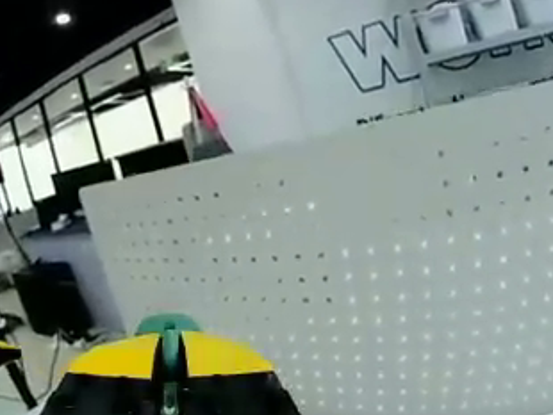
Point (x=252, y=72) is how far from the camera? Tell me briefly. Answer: It's 256.5 centimeters away.
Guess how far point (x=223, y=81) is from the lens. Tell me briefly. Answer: Roughly 267.0 centimeters.
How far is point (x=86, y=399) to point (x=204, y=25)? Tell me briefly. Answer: They're about 293.2 centimeters apart.
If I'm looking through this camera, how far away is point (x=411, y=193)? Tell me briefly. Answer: I'd estimate 31.8 centimeters.
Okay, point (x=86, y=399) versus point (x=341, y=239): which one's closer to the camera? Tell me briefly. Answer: I'd say point (x=86, y=399).
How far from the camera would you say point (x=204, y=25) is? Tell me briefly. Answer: Approximately 258.9 centimeters.
